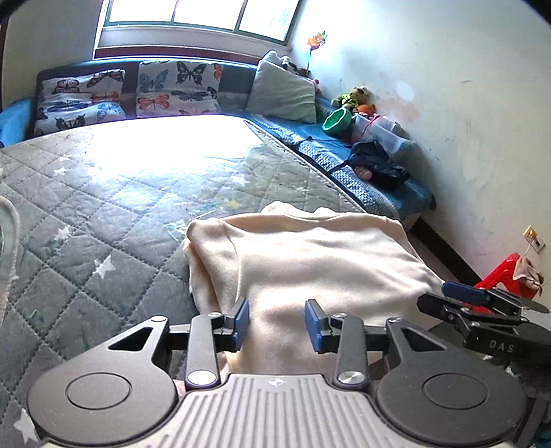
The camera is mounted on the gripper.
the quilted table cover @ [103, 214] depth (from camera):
9 inches.
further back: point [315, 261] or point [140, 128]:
Point [140, 128].
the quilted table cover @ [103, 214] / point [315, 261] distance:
9 inches.
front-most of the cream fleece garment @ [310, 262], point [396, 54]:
The cream fleece garment @ [310, 262].
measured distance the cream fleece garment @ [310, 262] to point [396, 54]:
87 inches.
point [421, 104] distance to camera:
58 inches.
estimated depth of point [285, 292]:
7 inches.
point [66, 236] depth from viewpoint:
7 inches.
